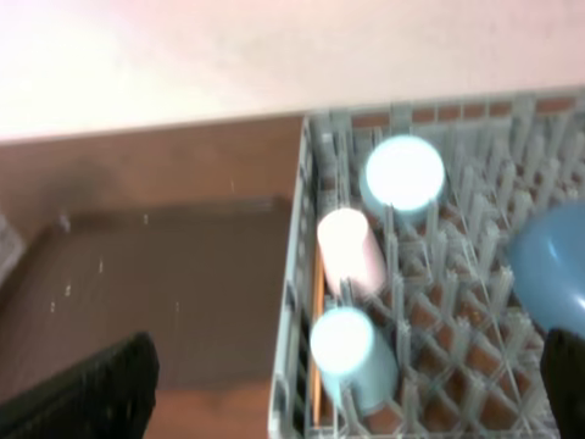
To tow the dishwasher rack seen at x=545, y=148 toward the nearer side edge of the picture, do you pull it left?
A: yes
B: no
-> B: no
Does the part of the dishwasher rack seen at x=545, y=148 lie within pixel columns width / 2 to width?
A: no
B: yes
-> B: yes
